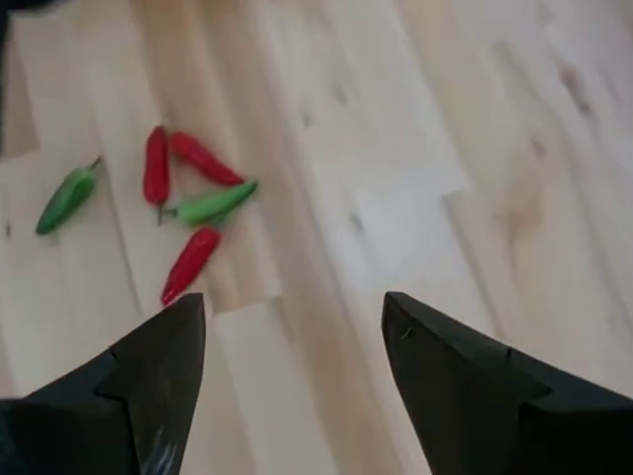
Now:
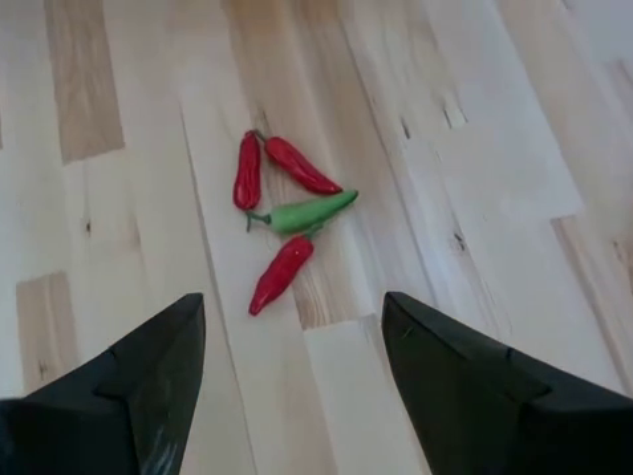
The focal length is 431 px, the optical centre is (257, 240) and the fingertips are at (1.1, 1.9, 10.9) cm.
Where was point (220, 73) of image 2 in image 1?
[130, 75]
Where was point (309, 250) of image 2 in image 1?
[216, 239]
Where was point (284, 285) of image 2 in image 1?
[193, 274]
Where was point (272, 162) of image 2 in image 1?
[179, 156]
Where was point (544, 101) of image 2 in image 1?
[433, 86]
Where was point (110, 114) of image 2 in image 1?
[24, 120]
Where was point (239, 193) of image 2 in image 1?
[149, 188]
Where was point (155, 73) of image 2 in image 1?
[66, 75]
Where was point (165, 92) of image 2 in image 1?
[77, 94]
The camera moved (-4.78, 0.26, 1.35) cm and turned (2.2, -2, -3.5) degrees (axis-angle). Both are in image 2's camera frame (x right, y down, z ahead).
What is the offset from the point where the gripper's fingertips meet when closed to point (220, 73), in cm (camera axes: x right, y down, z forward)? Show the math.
Same point in image 1: (130, 75)
Lens distortion: small
Corrected for the turn = (130, 75) rotated by (-2.2, 2, 3.5) degrees = (157, 88)
Shift in x = 157 − 220 = -63 px
Pixels from centre = 157 − 257 = -100 px
Depth = (focal length × move right − pixels from centre × move ahead) / shift = (431 × (-4.78) − (-100) × 1.35) / (-63) = (-2060.18 − (-135)) / (-63) = -1925.18 / (-63) = 30.6 cm
Right of the camera = (x − centre x) × depth / focal length = (220 − 257) × 30.6 / 431 = -2.6 cm
Down from the camera = (y − centre y) × depth / focal length = (73 − 240) × 30.6 / 431 = -11.9 cm
From the fingertips = (right, down, depth) − fingertips = (-2.6, -11.9, 30.6) − (1.1, 1.9, 10.9) = (-3.7, -13.8, 19.7) cm
Between the fingers? no
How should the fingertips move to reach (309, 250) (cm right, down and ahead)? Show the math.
Same point in image 1: (216, 239)
Lens distortion: small
Corrected for the turn = (216, 239) rotated by (-2.2, 2, 3.5) degrees = (231, 253)
Shift in x = 231 − 309 = -78 px
Pixels from centre = 231 − 257 = -26 px
Depth = (focal length × move right − pixels from centre × move ahead) / shift = (431 × (-4.78) − (-26) × 1.35) / (-78) = (-2060.18 − (-35.1)) / (-78) = -2025.08 / (-78) = 26.0 cm
Right of the camera = (x − centre x) × depth / focal length = (309 − 257) × 26.0 / 431 = 3.1 cm
Down from the camera = (y − centre y) × depth / focal length = (250 − 240) × 26.0 / 431 = 0.6 cm
From the fingertips = (right, down, depth) − fingertips = (3.1, 0.6, 26.0) − (1.1, 1.9, 10.9) = (2.0, -1.3, 15.1) cm
Between the fingers? no
